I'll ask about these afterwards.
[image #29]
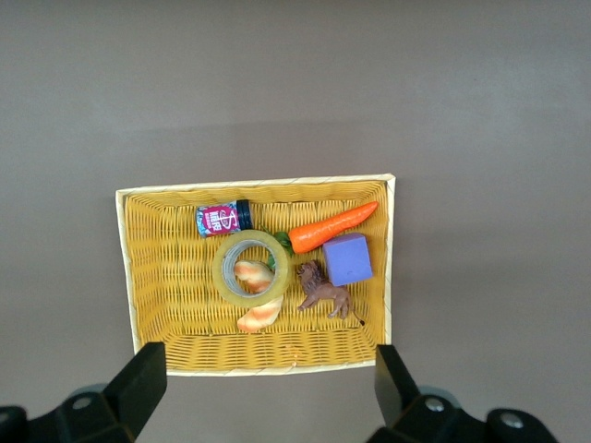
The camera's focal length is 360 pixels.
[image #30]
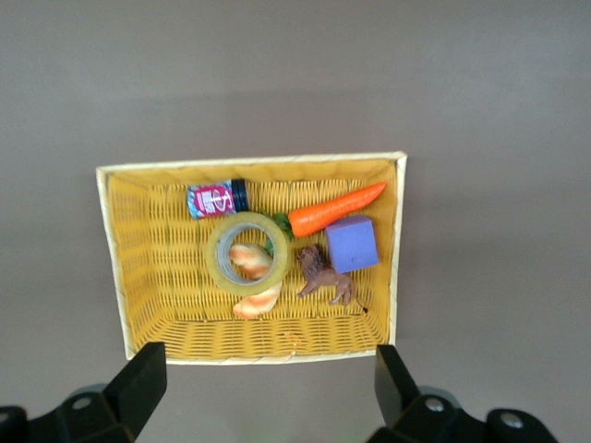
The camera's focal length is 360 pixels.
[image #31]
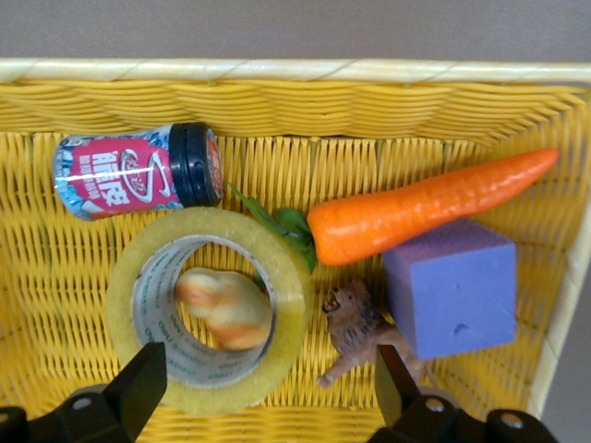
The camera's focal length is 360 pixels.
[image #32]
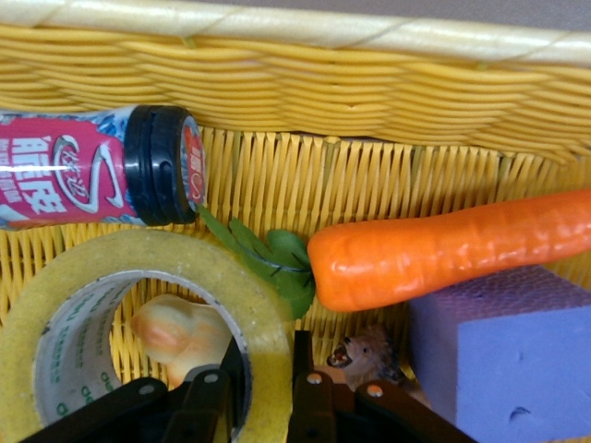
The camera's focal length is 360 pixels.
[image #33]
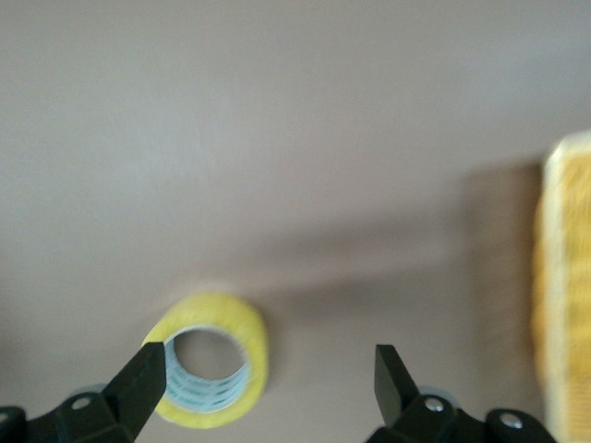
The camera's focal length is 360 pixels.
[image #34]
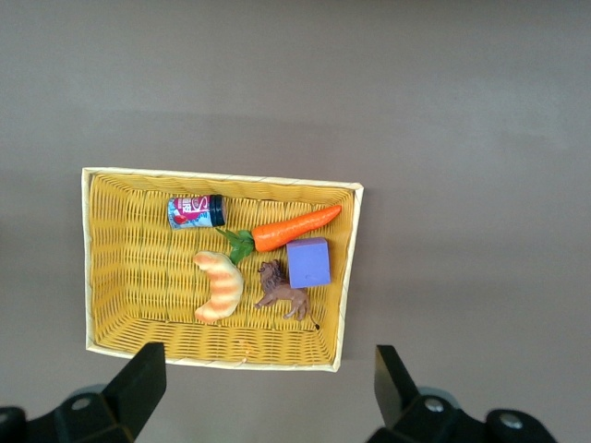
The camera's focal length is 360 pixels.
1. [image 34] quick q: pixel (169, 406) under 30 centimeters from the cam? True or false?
False.
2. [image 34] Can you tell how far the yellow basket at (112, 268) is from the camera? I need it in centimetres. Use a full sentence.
From the lens, the yellow basket at (112, 268) is about 55.3 centimeters away.
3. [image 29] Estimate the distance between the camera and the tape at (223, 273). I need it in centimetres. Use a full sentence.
The tape at (223, 273) lies at roughly 51.8 centimeters from the camera.
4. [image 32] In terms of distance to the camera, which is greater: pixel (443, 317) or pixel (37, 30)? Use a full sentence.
Given pixel (443, 317) and pixel (37, 30), the farther one from the lens is pixel (443, 317).
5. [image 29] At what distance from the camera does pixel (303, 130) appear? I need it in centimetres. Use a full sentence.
The image puts pixel (303, 130) at a depth of 55.0 centimeters.
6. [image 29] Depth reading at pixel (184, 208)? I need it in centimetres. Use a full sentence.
The z-distance from the camera to pixel (184, 208) is 55.7 centimeters.
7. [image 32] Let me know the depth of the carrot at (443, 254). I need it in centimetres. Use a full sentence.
The image puts the carrot at (443, 254) at a depth of 14.9 centimeters.
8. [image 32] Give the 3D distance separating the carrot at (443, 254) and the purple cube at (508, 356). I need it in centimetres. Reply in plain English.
Straight-line distance, the carrot at (443, 254) to the purple cube at (508, 356): 4.6 centimeters.
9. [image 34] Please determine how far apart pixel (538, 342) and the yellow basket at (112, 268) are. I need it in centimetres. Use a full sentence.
As the crow flies, pixel (538, 342) to the yellow basket at (112, 268) is 72.2 centimeters.
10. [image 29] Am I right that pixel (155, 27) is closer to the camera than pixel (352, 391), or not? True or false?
True.
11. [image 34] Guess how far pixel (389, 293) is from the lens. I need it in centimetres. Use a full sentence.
The distance from the camera to pixel (389, 293) is 59.3 centimeters.
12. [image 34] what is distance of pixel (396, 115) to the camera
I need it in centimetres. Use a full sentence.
The distance between the camera and pixel (396, 115) comes out to 54.8 centimeters.
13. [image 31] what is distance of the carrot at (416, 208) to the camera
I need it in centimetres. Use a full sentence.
The carrot at (416, 208) is at a depth of 20.3 centimeters.
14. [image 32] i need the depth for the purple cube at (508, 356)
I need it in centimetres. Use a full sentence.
The camera sees the purple cube at (508, 356) at a depth of 13.9 centimeters.
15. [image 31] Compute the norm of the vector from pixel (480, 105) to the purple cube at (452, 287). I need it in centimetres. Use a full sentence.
The direct distance between pixel (480, 105) and the purple cube at (452, 287) works out to 9.7 centimeters.
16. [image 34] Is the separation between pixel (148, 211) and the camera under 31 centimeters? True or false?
False.
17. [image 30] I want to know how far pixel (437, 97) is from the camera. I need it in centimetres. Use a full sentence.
The distance between the lens and pixel (437, 97) is 49.9 centimeters.
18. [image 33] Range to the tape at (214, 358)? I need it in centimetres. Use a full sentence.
The tape at (214, 358) is at a depth of 35.4 centimeters.
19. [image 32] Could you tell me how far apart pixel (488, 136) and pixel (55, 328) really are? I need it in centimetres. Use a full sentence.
The actual distance between pixel (488, 136) and pixel (55, 328) is close to 18.9 centimeters.
